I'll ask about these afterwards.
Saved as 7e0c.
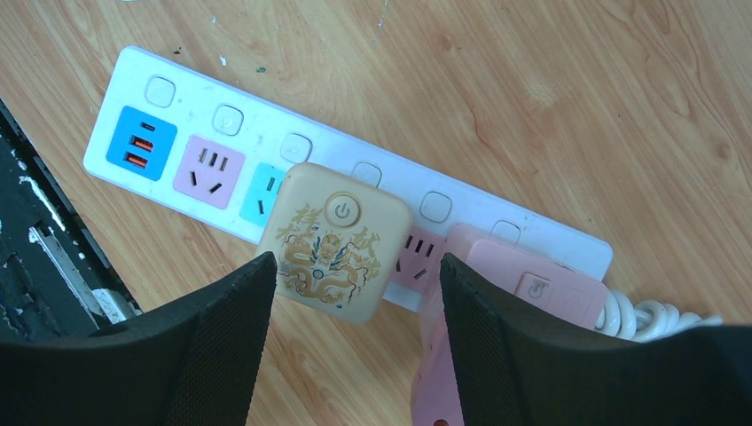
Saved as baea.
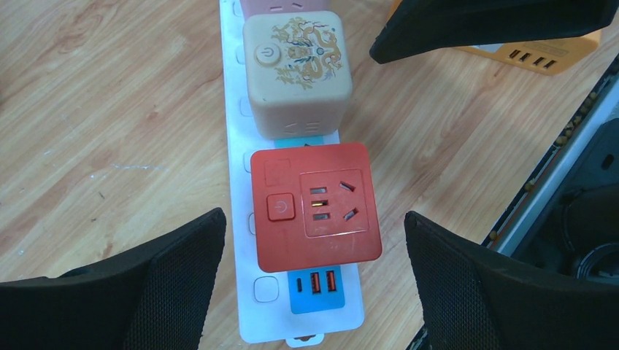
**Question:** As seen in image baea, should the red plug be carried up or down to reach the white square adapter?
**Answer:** Up

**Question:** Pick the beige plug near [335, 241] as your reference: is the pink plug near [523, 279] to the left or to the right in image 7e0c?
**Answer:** Right

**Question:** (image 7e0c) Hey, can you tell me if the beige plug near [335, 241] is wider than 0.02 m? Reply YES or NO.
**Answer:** YES

